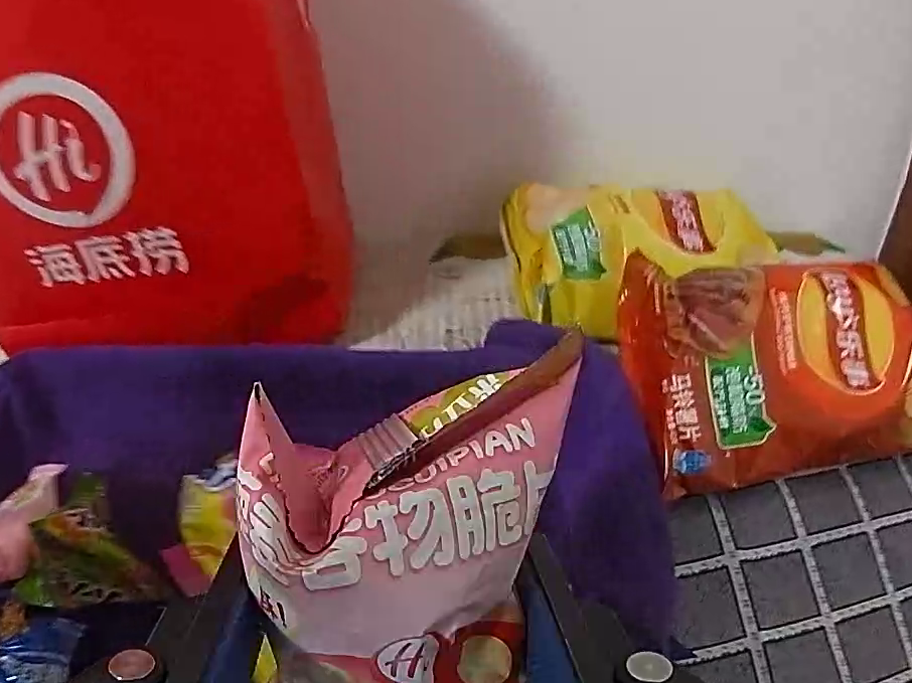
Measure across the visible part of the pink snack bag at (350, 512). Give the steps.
Physical span ≈ 4.6 cm
Opposite edges: (237, 495), (528, 540)
Apparent span = √((528 − 237)² + (540 − 495)²) = 294 px
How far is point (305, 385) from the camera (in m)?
0.305
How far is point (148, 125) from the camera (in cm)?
23.2
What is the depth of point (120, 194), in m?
0.257
